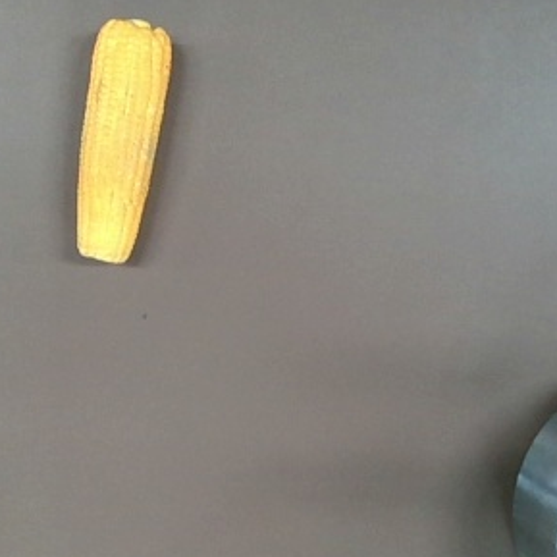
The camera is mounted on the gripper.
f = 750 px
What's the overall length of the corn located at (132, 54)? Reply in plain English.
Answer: At its longest, the corn located at (132, 54) measures roughly 153 millimetres.
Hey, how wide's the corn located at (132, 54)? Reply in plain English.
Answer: From the image, the width of the corn located at (132, 54) is estimated at 47 millimetres.
